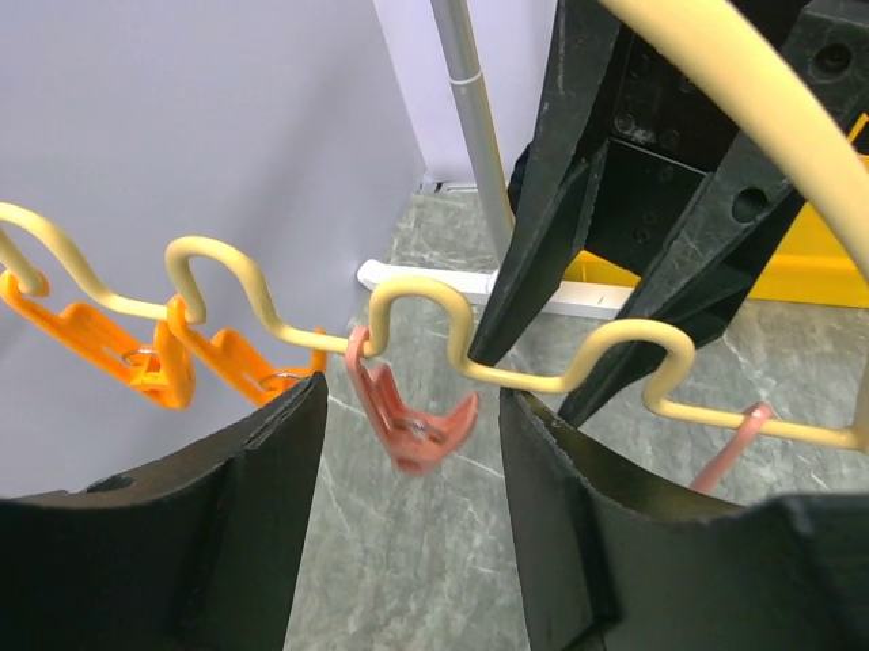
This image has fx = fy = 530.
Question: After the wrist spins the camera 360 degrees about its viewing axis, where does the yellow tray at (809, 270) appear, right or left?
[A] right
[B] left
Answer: A

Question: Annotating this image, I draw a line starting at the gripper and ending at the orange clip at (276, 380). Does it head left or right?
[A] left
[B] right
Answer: A

